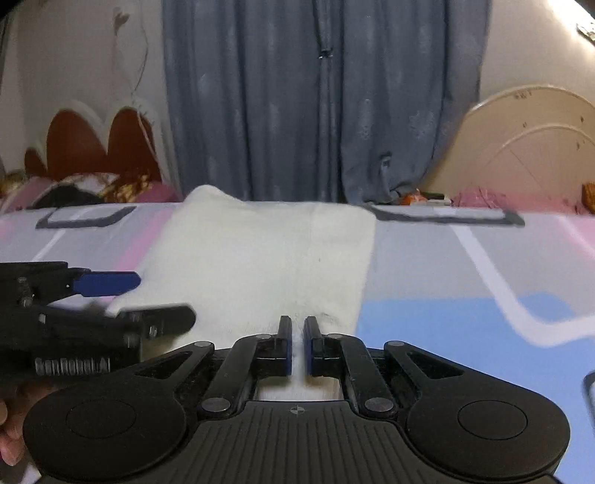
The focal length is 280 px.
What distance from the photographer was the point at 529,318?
193 mm

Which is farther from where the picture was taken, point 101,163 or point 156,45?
point 101,163

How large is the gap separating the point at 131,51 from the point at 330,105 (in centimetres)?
108.0

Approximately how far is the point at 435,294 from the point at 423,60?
1.034 meters

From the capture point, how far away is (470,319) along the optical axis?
207 millimetres

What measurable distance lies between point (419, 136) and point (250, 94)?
69.8cm

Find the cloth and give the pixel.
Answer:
(260,253)

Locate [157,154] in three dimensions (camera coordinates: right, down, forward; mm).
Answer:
(-695, -521, 1191)

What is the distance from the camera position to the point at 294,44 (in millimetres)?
864

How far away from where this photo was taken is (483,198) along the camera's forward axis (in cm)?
106.7

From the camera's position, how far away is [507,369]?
161 millimetres

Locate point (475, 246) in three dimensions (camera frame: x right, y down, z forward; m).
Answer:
(0.218, -0.015, 0.287)

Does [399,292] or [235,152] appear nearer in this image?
[399,292]

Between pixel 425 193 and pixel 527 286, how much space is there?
1001 mm

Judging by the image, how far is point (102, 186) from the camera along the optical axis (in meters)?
1.015

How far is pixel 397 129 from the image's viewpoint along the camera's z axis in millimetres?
953

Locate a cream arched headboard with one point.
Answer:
(528, 149)

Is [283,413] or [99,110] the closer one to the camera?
[283,413]

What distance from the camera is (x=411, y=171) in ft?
3.327
